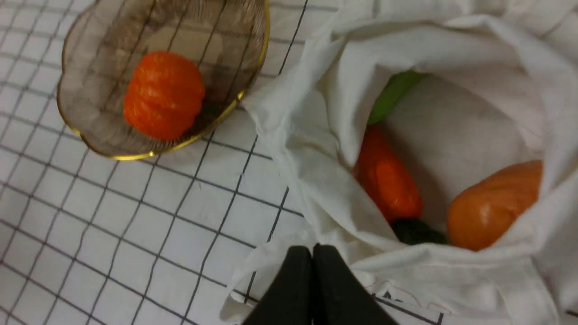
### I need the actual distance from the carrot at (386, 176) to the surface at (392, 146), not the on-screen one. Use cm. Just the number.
4.5

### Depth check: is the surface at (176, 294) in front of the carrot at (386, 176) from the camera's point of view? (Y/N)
N

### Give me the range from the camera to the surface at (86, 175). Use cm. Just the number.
46.4

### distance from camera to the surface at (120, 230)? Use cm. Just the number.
42.3

